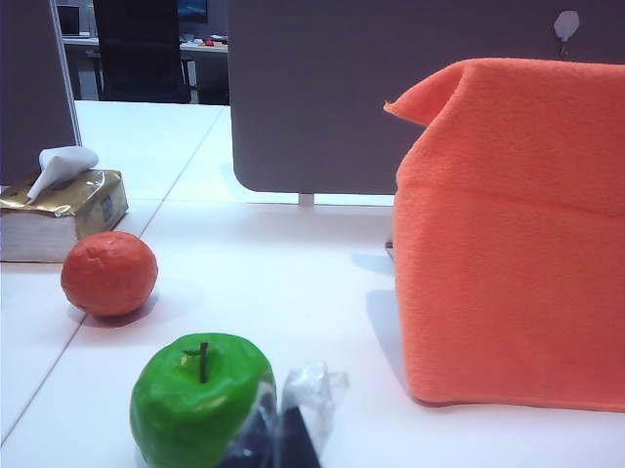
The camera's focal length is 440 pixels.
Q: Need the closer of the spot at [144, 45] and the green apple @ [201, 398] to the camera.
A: the green apple @ [201, 398]
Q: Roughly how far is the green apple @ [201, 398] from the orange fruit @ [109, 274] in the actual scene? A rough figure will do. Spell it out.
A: one hundred seventy-five millimetres
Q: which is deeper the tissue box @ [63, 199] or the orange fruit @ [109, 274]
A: the tissue box
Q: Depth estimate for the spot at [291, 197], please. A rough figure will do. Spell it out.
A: six hundred sixty-five millimetres
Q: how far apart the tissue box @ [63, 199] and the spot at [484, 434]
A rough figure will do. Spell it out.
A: four hundred forty-five millimetres
